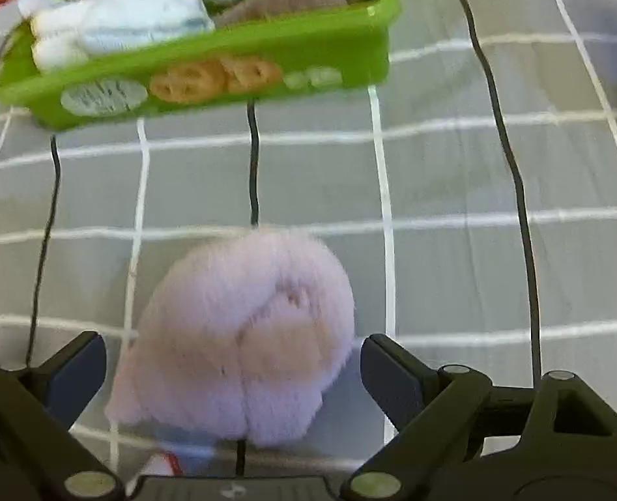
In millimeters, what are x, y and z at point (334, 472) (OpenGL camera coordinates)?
(15, -103, -211)

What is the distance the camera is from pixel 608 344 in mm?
201

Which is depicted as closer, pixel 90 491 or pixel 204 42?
pixel 90 491

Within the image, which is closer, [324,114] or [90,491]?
[90,491]

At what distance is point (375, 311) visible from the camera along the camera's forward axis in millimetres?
232

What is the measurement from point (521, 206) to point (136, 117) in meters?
0.236

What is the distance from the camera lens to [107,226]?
0.275 metres

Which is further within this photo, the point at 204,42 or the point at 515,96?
the point at 515,96

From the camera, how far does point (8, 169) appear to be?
0.990 ft

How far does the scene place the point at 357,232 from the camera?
0.246 meters

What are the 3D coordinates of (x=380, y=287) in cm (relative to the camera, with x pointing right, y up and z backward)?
(3.5, -1.8, -23.5)

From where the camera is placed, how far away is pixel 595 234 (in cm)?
21.9

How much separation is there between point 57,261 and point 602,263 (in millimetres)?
311

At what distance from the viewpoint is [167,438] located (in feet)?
0.737

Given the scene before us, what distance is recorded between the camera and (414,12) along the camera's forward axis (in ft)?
0.933

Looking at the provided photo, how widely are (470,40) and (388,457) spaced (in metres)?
0.272

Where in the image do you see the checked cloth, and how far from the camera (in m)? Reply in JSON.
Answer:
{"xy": [457, 193], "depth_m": 0.241}

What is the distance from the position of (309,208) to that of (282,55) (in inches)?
3.25
